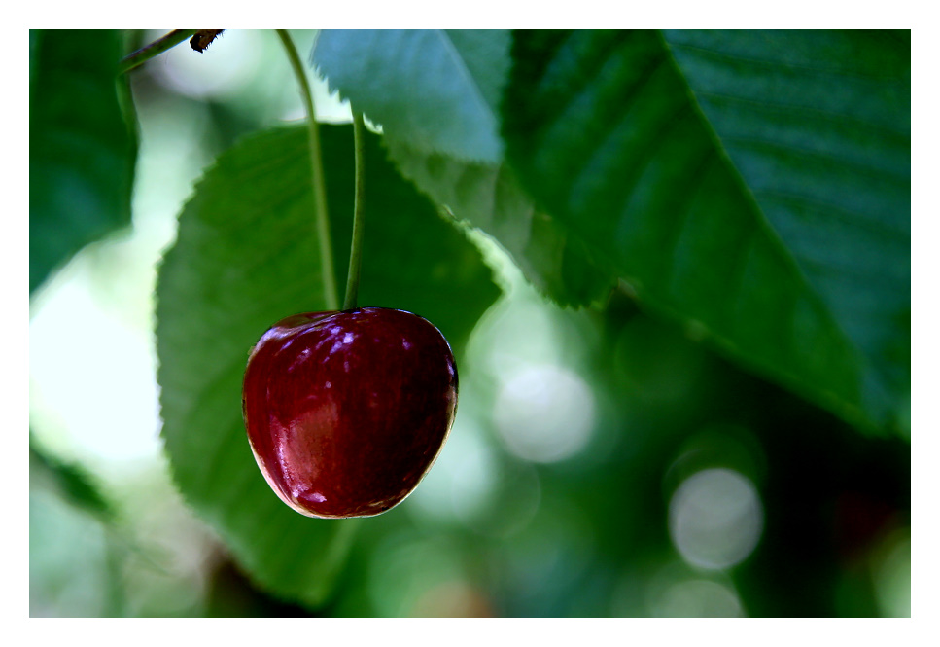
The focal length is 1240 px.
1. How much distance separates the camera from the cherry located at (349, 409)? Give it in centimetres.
12.2 cm.
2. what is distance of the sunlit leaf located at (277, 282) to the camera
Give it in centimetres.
That's 15.6 cm.
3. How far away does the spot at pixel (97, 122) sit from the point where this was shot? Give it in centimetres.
Depth: 10.3 cm.
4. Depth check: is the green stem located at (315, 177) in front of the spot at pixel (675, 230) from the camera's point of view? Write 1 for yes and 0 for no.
0
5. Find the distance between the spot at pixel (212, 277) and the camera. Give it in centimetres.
15.3 cm.
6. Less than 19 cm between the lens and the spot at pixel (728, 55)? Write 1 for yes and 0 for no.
1
